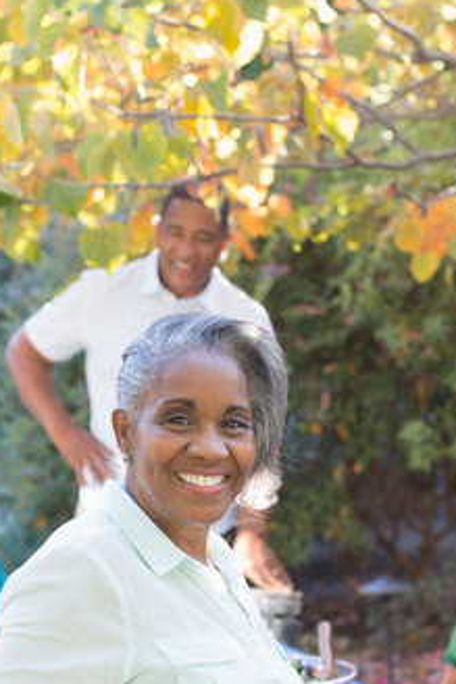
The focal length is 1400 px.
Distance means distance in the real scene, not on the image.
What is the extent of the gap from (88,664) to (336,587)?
757cm

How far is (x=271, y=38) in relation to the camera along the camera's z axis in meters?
3.83

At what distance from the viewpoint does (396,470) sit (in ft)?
24.7

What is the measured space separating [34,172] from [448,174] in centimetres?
179

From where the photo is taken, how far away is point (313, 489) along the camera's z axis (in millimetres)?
7235

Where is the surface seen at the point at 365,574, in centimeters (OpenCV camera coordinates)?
(84, 142, 852)

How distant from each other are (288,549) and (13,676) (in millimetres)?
5782

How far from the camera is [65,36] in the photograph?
3706mm

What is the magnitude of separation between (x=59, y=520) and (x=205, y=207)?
3.79 metres

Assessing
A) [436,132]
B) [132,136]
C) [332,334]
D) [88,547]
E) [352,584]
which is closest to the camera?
[88,547]

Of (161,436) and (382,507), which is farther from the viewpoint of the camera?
(382,507)

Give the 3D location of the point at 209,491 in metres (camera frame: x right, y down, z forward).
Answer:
(-0.02, 0.17, 1.61)

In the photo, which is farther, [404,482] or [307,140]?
[404,482]

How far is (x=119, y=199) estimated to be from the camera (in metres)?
4.64

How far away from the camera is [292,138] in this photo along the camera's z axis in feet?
15.7

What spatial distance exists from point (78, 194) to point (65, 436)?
813 millimetres

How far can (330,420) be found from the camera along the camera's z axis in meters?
7.12

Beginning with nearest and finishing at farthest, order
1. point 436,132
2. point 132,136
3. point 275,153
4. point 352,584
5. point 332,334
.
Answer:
point 132,136 → point 275,153 → point 436,132 → point 332,334 → point 352,584

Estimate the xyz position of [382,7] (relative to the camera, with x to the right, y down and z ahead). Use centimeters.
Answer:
(52, -113, 488)

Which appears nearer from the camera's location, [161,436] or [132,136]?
[161,436]

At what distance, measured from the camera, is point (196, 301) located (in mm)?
4073

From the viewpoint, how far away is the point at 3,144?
138 inches

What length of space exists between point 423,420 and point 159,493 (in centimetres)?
549
